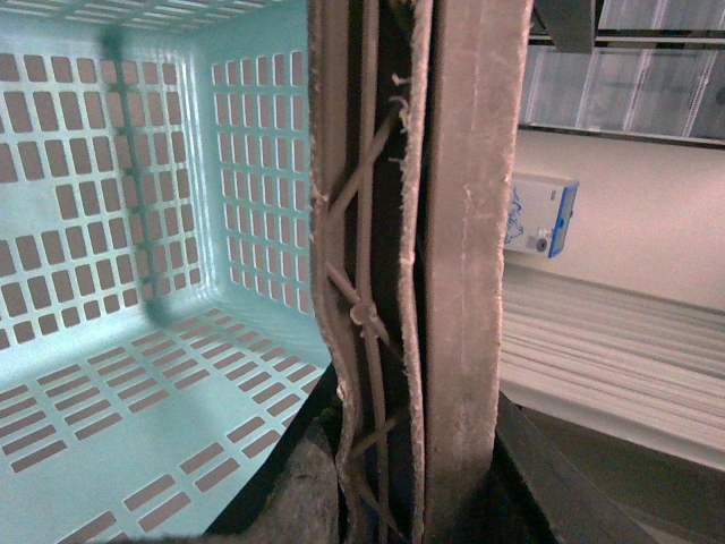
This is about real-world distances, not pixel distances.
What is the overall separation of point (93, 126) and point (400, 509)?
1.032 ft

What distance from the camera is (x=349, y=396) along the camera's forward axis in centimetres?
7.7

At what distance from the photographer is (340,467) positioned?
77 millimetres

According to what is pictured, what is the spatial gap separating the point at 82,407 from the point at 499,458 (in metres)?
0.296

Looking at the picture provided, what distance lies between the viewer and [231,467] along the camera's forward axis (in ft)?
0.846

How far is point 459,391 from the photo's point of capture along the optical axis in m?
0.073

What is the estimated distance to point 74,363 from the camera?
0.317 meters

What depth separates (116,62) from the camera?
11.49 inches

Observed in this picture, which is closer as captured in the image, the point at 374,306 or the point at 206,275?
the point at 374,306

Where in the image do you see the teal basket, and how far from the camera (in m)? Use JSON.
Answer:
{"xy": [126, 227], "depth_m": 0.327}

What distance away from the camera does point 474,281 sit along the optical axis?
2.95 inches

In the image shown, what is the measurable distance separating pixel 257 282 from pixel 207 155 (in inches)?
4.19

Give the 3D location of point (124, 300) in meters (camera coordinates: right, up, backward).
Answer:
(-0.181, -0.017, -0.342)

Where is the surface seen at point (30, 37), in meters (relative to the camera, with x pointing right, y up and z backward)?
(-0.191, 0.138, -0.258)

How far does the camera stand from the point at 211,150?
347mm

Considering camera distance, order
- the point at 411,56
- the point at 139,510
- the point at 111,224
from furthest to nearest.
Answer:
1. the point at 111,224
2. the point at 139,510
3. the point at 411,56

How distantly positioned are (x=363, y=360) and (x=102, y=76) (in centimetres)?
30.6

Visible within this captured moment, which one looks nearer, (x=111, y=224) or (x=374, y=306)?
(x=374, y=306)
